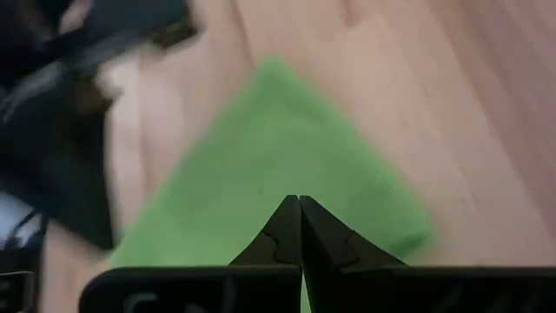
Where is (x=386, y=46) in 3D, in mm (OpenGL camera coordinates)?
(66, 68, -171)

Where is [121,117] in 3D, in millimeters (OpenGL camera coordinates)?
(-178, 45, -318)

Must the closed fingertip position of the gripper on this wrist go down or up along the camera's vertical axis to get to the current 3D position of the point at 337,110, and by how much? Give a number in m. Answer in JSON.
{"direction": "up", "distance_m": 0.048}

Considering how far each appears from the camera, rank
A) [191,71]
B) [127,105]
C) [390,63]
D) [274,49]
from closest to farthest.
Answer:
[390,63] < [274,49] < [191,71] < [127,105]

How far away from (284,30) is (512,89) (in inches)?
5.97

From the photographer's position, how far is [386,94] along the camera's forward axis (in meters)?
0.165

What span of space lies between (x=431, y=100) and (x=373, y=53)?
47 mm

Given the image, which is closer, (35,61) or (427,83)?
(35,61)

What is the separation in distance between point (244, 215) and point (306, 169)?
60 millimetres

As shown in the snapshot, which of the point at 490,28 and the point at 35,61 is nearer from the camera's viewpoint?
the point at 35,61

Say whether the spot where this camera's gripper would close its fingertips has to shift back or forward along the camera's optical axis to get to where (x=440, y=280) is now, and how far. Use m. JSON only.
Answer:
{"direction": "back", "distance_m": 0.073}

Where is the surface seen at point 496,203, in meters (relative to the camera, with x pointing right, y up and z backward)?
(0.100, -0.021, -0.127)

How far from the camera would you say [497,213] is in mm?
126

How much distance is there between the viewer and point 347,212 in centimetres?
16.2

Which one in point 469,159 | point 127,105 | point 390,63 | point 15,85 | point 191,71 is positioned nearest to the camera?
point 15,85

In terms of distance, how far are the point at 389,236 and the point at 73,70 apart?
0.162 metres

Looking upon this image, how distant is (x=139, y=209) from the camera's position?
26.4 cm

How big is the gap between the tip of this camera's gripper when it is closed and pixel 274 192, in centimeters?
8.7

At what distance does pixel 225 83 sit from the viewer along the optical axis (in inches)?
9.44

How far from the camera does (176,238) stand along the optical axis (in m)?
0.236

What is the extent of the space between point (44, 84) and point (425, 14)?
193mm

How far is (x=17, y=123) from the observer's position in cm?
11.1

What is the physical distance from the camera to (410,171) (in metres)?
0.149

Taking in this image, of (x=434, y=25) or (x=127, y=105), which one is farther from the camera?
(x=127, y=105)

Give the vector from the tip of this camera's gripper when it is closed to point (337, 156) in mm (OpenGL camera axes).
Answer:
(26, 19, -63)

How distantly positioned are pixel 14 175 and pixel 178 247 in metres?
0.138

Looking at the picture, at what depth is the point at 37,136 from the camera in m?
0.115
